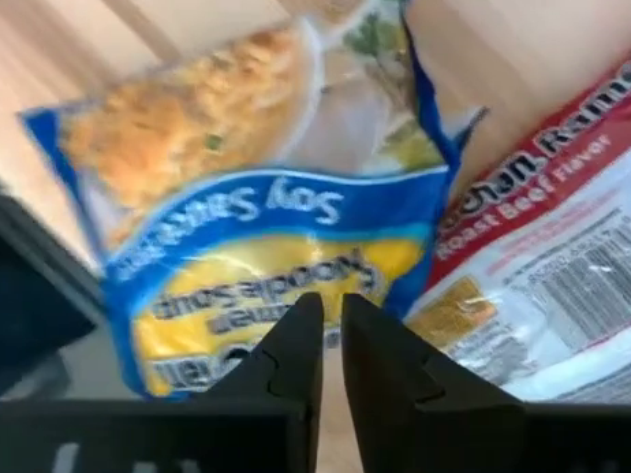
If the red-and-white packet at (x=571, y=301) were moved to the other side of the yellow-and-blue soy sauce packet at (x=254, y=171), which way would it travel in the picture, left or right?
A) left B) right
A
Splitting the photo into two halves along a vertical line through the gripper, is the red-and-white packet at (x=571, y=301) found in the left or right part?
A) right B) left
A
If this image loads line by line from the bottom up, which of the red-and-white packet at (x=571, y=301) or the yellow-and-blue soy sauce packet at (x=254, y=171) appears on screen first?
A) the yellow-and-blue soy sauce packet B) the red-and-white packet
B
